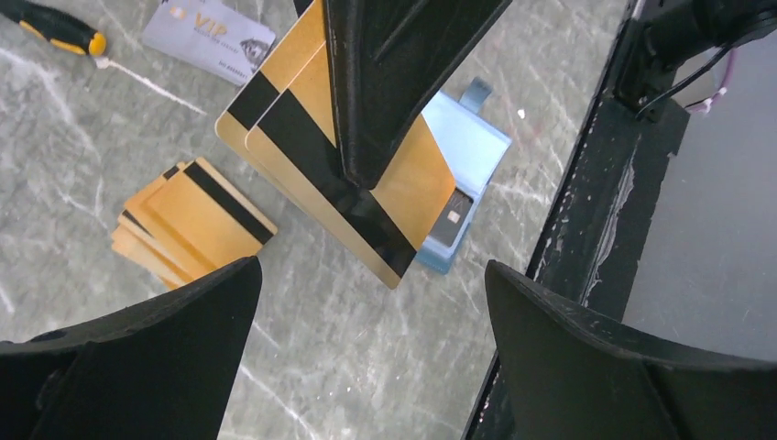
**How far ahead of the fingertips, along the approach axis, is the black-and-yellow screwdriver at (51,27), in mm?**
204mm.

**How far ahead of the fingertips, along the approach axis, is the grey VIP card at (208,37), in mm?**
246mm.

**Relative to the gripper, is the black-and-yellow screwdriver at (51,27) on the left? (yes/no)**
Yes.

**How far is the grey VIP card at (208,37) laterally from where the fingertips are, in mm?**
147mm left.

